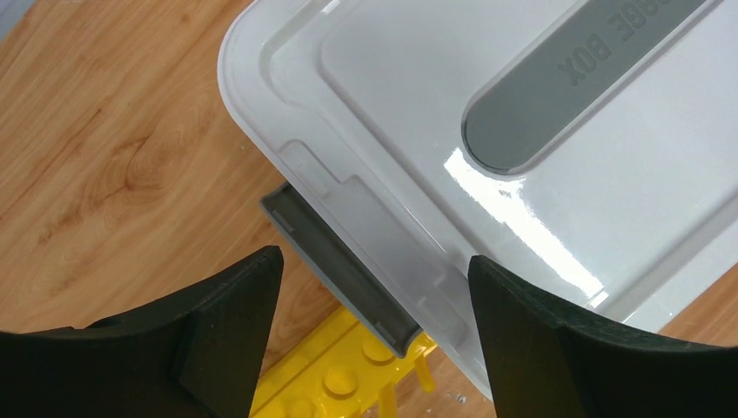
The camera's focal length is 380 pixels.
What's the z-distance of the surface at (173,30) from the camera? 0.301 meters.
Any idea how far the surface at (173,30) is from the surface at (634,261)? 0.350 meters.
Which of the surface at (497,300) and the surface at (110,70) is at the greater distance from the camera? The surface at (110,70).
Next: depth of the surface at (184,148) minus depth of the surface at (634,261). 0.157 meters.
Estimate the camera's range to the surface at (244,277). 0.110 meters.
What's the depth to the surface at (352,101)? 0.147 meters.
how far apart the surface at (244,277) and the surface at (184,148) 0.239 meters.
Determine the distance from the surface at (110,70) to the surface at (497,300). 0.346 meters.
